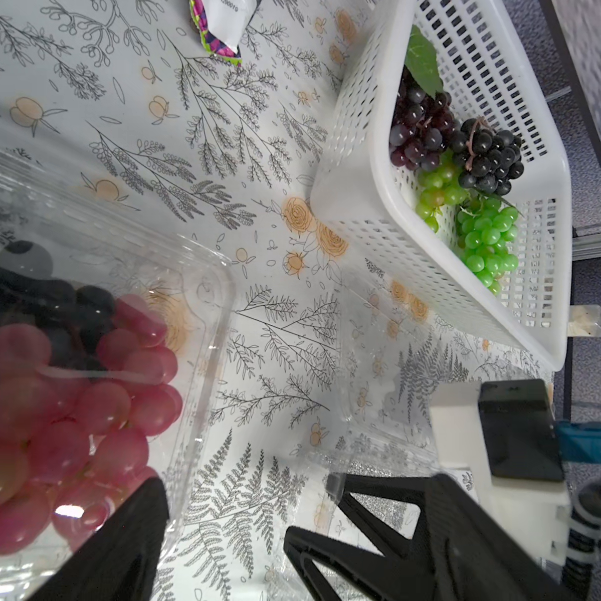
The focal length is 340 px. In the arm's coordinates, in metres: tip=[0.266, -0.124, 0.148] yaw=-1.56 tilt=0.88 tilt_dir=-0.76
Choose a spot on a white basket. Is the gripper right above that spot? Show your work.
White basket: at (363, 194)
Spot straight below the gripper: (144, 414)
Offset right in the picture ≈ 0.098 m
Offset up in the picture ≈ 0.123 m
Picture right, in the arm's axes = (cos(yaw), sin(yaw)) = (cos(-1.56), sin(-1.56)) = (0.011, -1.000)
Picture up, in the arm's axes = (-sin(yaw), cos(yaw)) = (1.000, 0.011)
Move = offset right * picture right + offset up * picture up = 0.098 * (0.011, -1.000) + 0.123 * (1.000, 0.011) = (0.124, -0.097) m
New position = tip + move = (0.266, -0.124) + (0.124, -0.097) = (0.390, -0.221) m
Length of the move = sqrt(0.124^2 + (-0.097)^2) = 0.157 m
Lined up (within 0.02 m)? 0.157 >= 0.02, so no
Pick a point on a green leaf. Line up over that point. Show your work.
Green leaf: at (423, 56)
Spot straight below the gripper: (144, 414)
Offset right in the picture ≈ 0.201 m
Offset up in the picture ≈ 0.274 m
Picture right, in the arm's axes = (cos(yaw), sin(yaw)) = (cos(-1.56), sin(-1.56)) = (0.011, -1.000)
Picture up, in the arm's axes = (-sin(yaw), cos(yaw)) = (1.000, 0.011)
Move = offset right * picture right + offset up * picture up = 0.201 * (0.011, -1.000) + 0.274 * (1.000, 0.011) = (0.276, -0.198) m
New position = tip + move = (0.266, -0.124) + (0.276, -0.198) = (0.542, -0.322) m
Length of the move = sqrt(0.276^2 + (-0.198)^2) = 0.340 m
Lined up before the move (within 0.02 m)? 0.340 >= 0.02, so no
